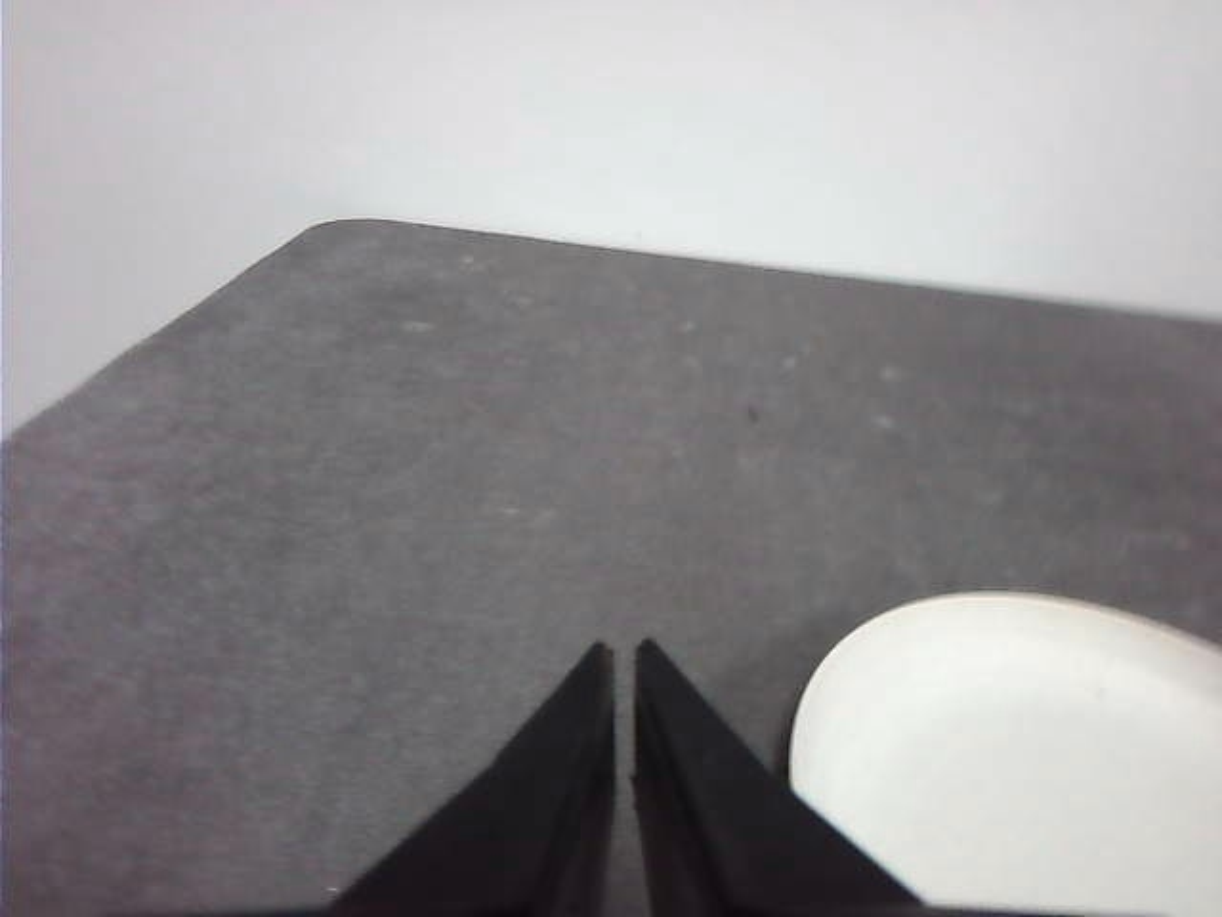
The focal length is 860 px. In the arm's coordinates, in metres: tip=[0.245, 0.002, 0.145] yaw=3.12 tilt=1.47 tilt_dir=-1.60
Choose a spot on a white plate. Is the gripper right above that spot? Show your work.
White plate: at (1022, 755)
Spot straight below the gripper: below the image
Gap right in the image ≈ 0.144 m
Gap up in the image ≈ 0.121 m
Image right, in the arm's axes = (cos(yaw), sin(yaw)) = (cos(3.12), sin(3.12)) = (-1.000, 0.022)
Image up, in the arm's axes = (-sin(yaw), cos(yaw)) = (-0.022, -1.000)
Move = gap right × image right + gap up × image up = 0.144 × (-1.000, 0.022) + 0.121 × (-0.022, -1.000) = (-0.147, -0.118) m
Target = tip + move = (0.245, 0.002) + (-0.147, -0.118) = (0.098, -0.116) m
Distance to move = √((-0.147)² + (-0.118)²) = 0.189 m
Lined up (within 0.02 m)? 0.189 ≥ 0.02, so no
